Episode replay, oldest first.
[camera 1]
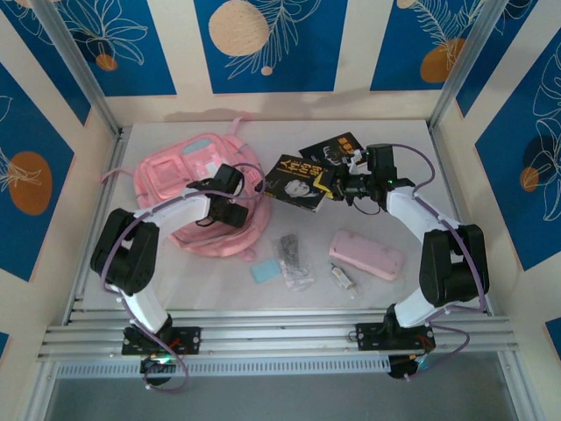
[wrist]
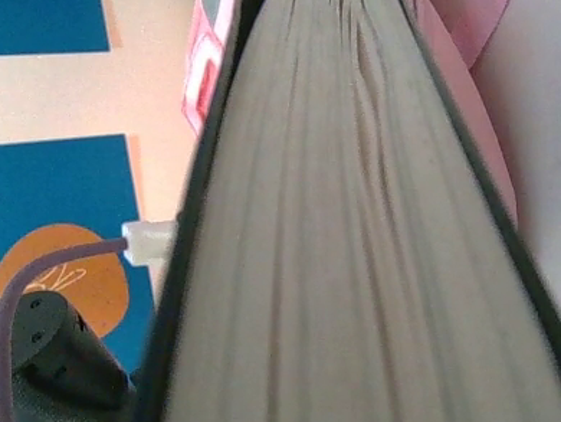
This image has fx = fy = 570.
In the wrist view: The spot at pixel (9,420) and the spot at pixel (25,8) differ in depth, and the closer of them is the spot at pixel (9,420).
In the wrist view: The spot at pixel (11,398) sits 0.249 meters from the camera.
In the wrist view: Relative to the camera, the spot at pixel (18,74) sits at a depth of 0.751 meters.
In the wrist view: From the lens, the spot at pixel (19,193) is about 0.746 meters away.
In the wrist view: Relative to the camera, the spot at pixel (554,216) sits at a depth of 0.252 meters.
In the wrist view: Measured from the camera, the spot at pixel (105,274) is 0.770 meters away.
